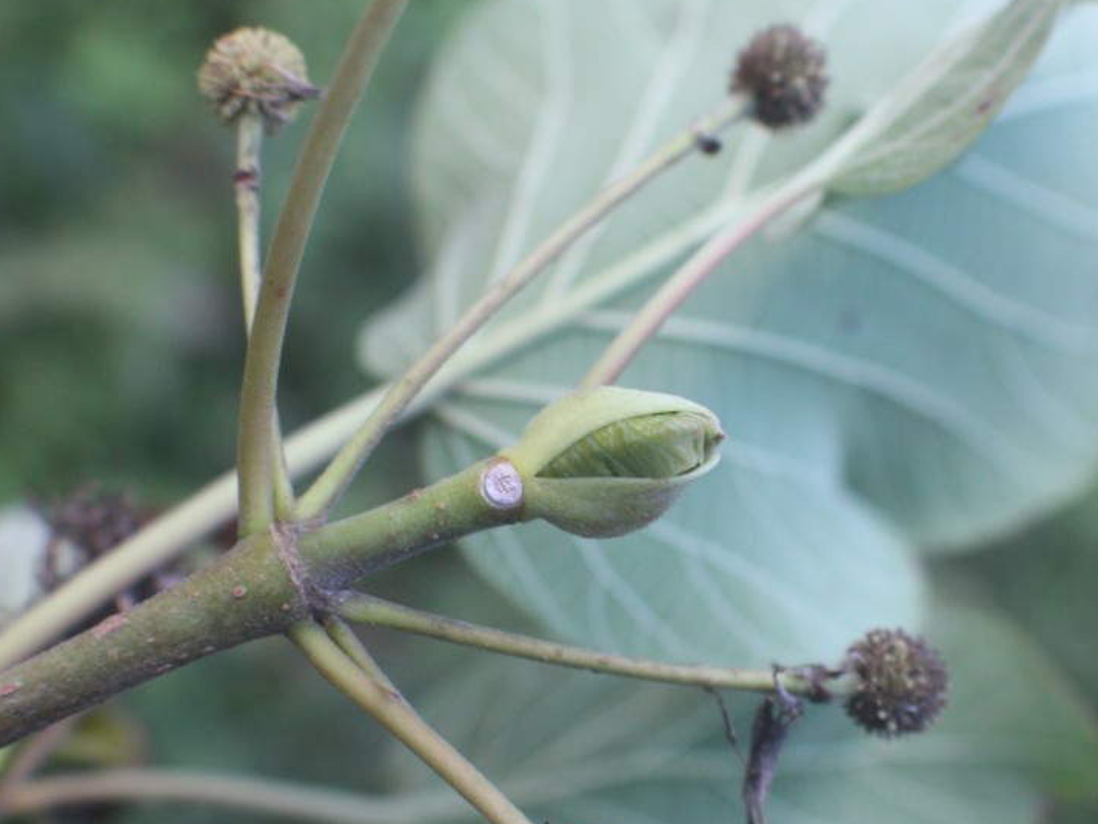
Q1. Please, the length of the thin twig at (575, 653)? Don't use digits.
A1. Forty-six millimetres.

